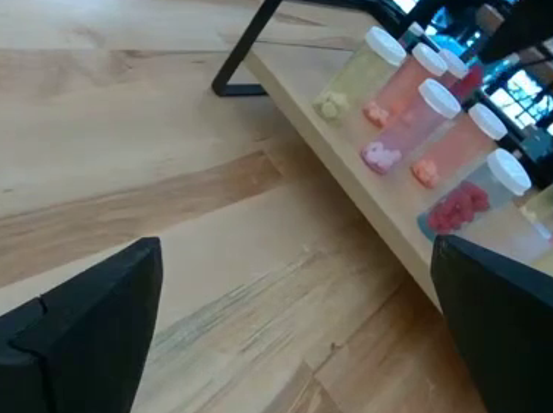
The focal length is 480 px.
<question>Which half of the photo could be discarded by mistake without losing the pink bottle at pixel x=433, y=110, right or left?</question>
<answer>left</answer>
<question>Suppose the pink bottle at pixel x=433, y=110 was the goal and the gripper had been traveling to the left as the camera sees it. Has it overshot or stopped short?</question>
<answer>overshot</answer>
